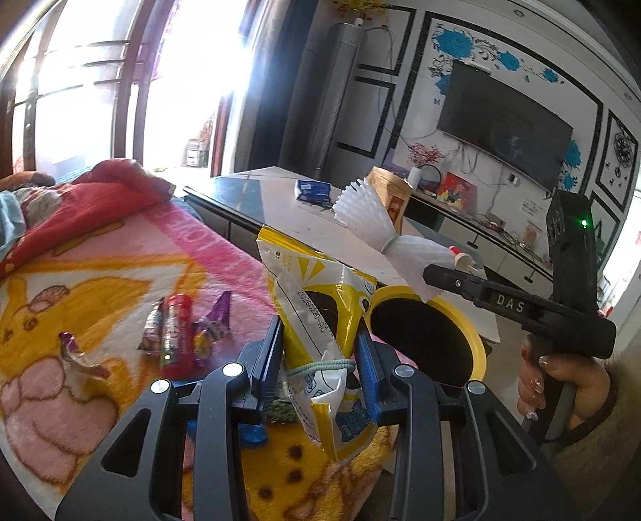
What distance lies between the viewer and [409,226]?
1.108m

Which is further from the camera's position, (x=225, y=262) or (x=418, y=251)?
(x=225, y=262)

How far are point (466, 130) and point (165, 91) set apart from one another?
105.69 inches

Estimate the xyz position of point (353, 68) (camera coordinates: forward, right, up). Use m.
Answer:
(1.696, 0.313, 1.764)

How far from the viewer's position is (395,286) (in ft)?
1.641

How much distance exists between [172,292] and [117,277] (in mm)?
95

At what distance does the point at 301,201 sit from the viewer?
1022mm

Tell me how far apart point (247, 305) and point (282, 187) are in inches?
36.83

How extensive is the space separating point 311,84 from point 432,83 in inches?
44.05

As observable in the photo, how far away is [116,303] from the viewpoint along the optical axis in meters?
0.223

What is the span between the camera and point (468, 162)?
5.790 feet

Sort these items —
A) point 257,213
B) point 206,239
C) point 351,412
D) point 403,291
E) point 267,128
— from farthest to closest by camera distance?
1. point 267,128
2. point 257,213
3. point 403,291
4. point 206,239
5. point 351,412

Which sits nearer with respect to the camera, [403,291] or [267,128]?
[403,291]

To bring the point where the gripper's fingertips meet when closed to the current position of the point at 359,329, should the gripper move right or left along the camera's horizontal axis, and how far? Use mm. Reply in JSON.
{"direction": "right", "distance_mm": 18}

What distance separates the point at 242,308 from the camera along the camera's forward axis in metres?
0.287

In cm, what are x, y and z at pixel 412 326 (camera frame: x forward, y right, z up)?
(52.7, 21.5, -14.6)

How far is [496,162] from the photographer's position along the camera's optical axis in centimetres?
162.0

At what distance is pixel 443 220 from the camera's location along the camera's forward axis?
1737 mm

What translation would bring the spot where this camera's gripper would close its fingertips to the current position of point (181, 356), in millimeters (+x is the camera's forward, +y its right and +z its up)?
(49, -120, -46)

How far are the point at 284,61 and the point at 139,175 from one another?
1692 millimetres

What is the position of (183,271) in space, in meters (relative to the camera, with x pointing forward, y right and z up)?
(0.308, -0.190, -0.011)

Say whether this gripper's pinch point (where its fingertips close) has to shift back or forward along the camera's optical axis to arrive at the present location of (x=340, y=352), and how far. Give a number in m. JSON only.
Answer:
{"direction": "back", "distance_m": 0.033}

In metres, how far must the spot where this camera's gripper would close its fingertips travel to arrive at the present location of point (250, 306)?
0.185

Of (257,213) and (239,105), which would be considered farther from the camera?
(239,105)

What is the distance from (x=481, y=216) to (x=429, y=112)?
3.445ft

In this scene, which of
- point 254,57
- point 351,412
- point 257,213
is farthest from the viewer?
point 254,57

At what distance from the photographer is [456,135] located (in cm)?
167.7
